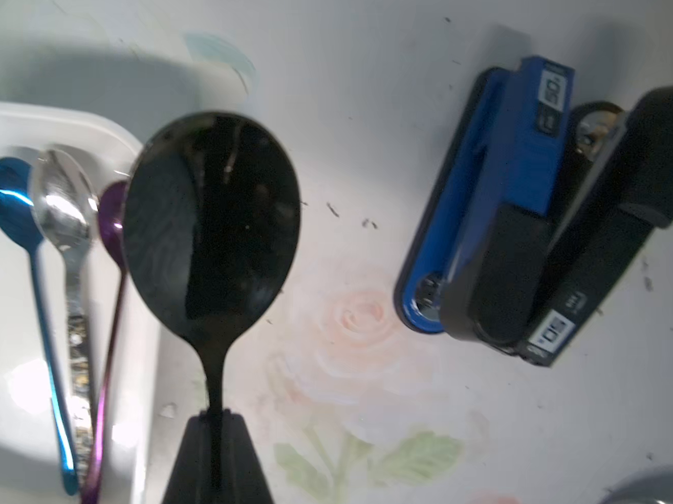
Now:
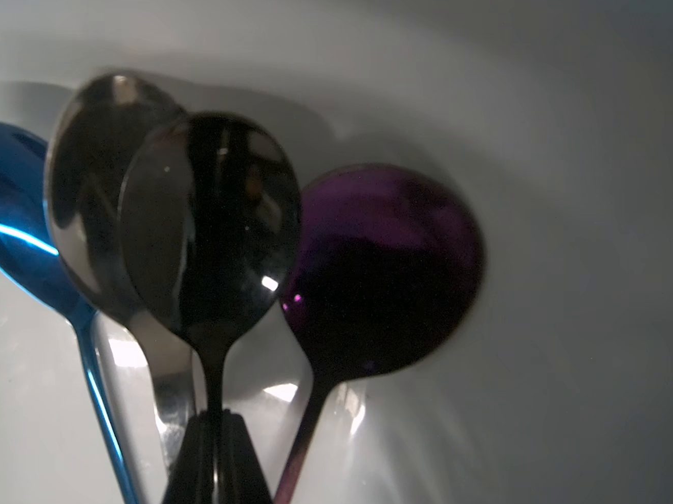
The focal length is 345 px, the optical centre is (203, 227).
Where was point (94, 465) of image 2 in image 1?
[27, 333]
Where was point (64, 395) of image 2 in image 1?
[16, 291]
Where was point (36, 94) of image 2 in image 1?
[21, 150]
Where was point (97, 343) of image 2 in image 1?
[35, 260]
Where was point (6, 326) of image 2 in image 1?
out of view
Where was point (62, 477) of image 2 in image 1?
[8, 344]
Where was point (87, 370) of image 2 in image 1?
[29, 274]
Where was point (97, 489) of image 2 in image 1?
[27, 349]
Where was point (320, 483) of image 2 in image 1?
[138, 326]
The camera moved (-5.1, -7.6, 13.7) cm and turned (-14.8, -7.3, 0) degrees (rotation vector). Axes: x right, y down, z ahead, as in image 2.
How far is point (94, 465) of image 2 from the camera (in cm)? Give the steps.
In image 1: (27, 333)
Lens distortion: small, but non-square pixels can throw off triangulation
Depth ~ 12.3 cm
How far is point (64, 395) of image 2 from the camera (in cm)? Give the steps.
In image 1: (16, 291)
Lens distortion: small, but non-square pixels can throw off triangulation
Depth ~ 11.7 cm
